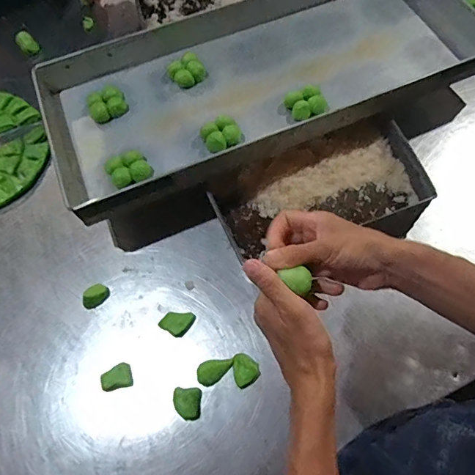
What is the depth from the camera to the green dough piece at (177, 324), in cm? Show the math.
Opposite edges: (158, 323), (193, 323)
Real size across the view ≈ 5.7 cm
Size in the image = 193 − 158 = 35 px
Focal length ≈ 420 px
Distance = focal length × real size / size in the image = 420 × 5.7 / 35 = 68.4 cm
